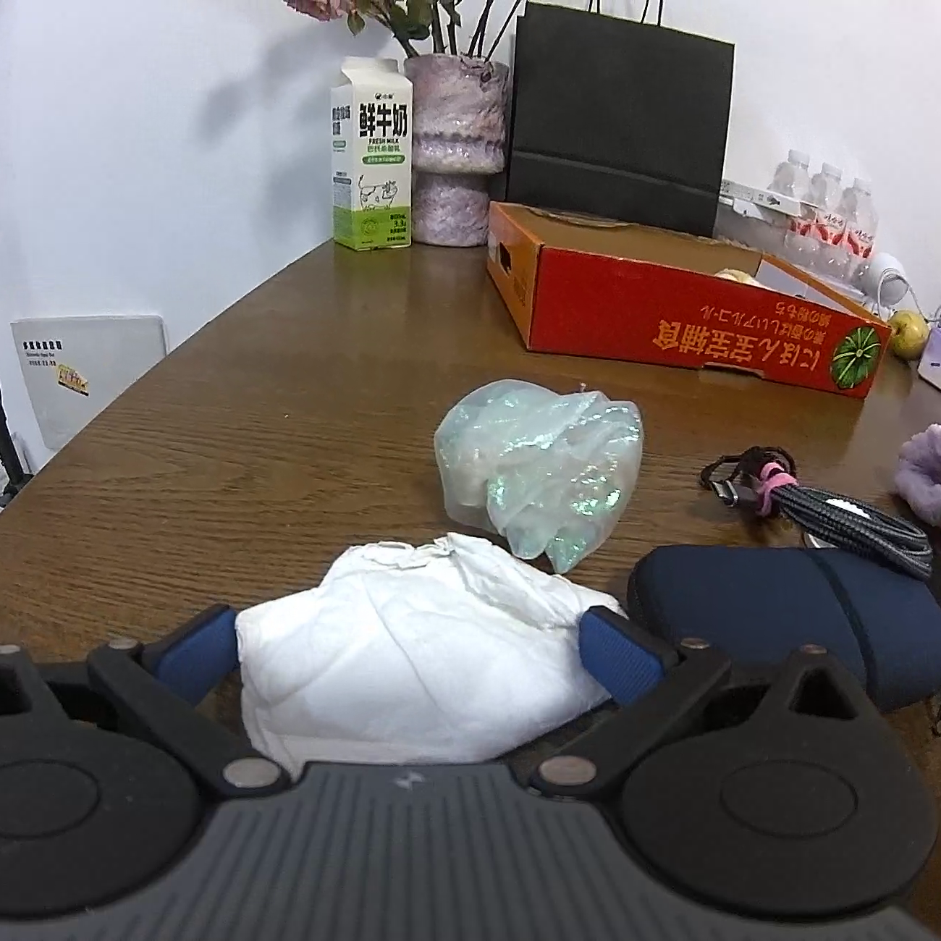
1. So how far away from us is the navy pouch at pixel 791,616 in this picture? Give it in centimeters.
12.7 cm
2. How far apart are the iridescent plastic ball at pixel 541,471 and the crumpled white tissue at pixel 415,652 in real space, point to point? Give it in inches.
2.5 in
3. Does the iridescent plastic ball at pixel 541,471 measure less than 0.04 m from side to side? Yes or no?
no
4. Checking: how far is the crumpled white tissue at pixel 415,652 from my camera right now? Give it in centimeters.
13.1 cm
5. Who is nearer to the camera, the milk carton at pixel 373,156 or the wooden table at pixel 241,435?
the wooden table
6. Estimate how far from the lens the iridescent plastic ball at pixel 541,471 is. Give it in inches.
6.1 in
